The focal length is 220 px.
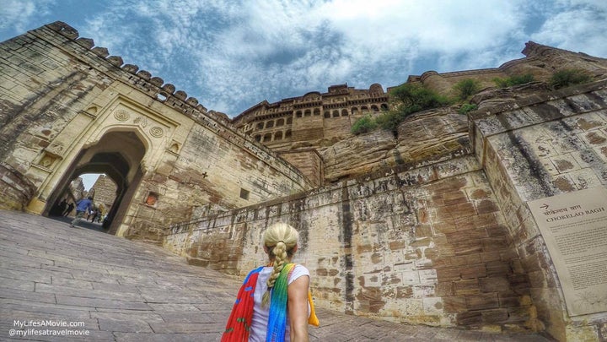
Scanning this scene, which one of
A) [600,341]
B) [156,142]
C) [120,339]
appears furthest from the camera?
[156,142]

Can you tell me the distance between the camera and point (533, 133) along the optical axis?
10.4 ft

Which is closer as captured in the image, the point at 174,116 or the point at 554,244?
the point at 554,244

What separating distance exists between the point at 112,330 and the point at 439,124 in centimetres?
1480

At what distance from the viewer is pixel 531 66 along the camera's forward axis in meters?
23.9

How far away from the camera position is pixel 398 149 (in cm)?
1305

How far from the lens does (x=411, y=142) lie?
1287 centimetres

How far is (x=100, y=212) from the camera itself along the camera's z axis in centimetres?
1908

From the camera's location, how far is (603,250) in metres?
2.25

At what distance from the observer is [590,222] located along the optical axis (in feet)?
7.76

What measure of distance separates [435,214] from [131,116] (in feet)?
37.7

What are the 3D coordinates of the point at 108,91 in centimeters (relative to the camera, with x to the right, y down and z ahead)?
(-800, -325, 922)

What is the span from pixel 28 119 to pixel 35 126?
29 centimetres

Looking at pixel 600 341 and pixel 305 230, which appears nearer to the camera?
pixel 600 341

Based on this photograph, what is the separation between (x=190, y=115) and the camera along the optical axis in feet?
35.9

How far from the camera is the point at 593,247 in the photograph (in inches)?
89.6

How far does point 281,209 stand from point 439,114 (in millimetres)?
12792

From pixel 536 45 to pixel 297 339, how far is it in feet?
141

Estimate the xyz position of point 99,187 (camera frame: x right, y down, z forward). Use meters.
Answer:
(-20.95, 1.74, 23.14)

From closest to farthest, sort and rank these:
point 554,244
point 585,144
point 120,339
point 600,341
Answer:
point 120,339, point 600,341, point 554,244, point 585,144

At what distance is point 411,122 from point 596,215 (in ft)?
41.9

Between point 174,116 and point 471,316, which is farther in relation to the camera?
point 174,116

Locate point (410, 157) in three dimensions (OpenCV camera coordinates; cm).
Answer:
(582, -74, 1227)
